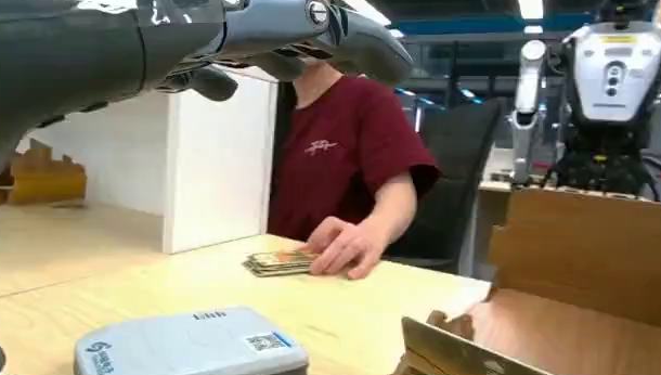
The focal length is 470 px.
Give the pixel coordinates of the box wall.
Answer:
(624, 249)

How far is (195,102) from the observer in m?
0.589

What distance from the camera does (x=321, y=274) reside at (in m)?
0.518

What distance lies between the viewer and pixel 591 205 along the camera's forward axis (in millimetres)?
258

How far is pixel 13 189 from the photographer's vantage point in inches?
31.19

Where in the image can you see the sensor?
(191, 365)

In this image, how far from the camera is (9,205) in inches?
31.86
